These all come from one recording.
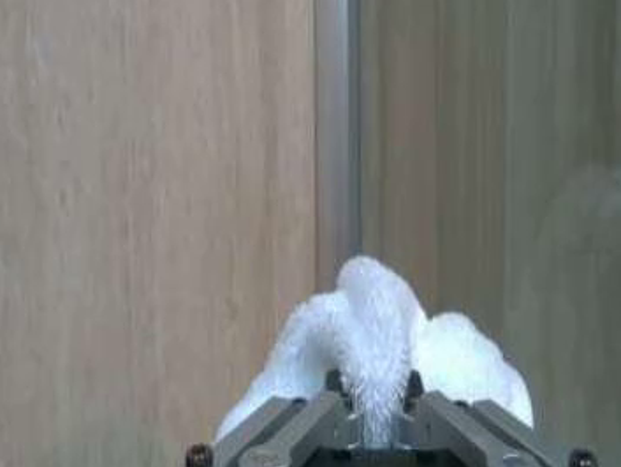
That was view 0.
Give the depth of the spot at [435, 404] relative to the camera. The depth is 15.3 centimeters.
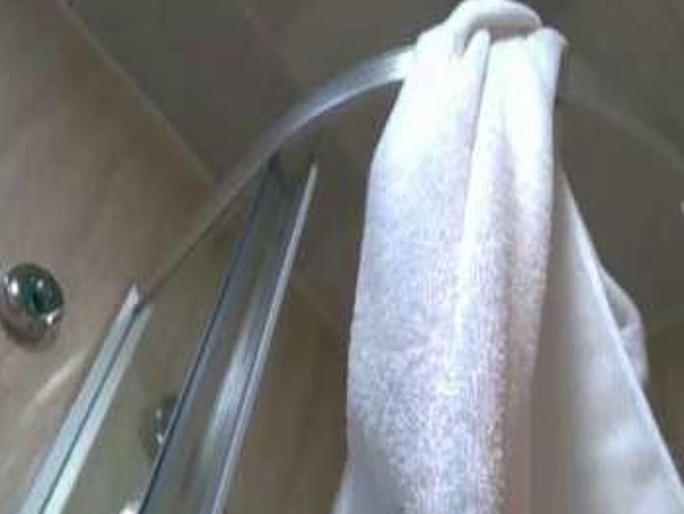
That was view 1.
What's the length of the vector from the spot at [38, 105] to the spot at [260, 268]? About 64.2 centimeters.
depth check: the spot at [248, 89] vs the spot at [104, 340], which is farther It would be the spot at [248, 89].
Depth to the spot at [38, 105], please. I'd say 120.7 centimeters.
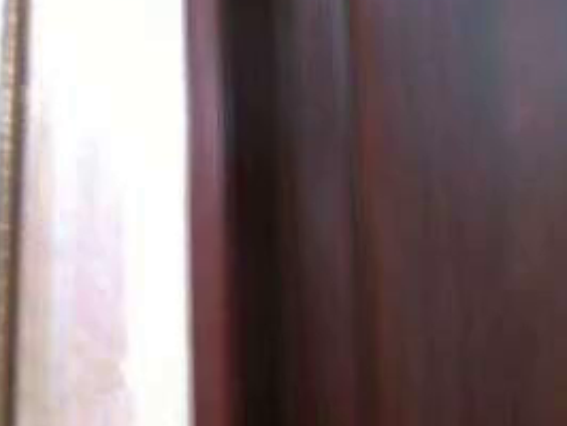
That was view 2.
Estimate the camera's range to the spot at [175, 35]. 108.5 centimeters.
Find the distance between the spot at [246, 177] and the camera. Around 101.1 centimeters.
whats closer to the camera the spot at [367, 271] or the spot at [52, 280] Going with the spot at [367, 271].
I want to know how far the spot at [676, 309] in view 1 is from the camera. It's 135.5 centimeters away.
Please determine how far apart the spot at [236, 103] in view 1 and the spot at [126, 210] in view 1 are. Around 27.0 centimeters, point to point.
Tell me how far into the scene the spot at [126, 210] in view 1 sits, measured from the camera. Roughly 125.6 centimeters from the viewpoint.
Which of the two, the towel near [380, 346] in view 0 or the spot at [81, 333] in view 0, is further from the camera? I think the spot at [81, 333] in view 0.
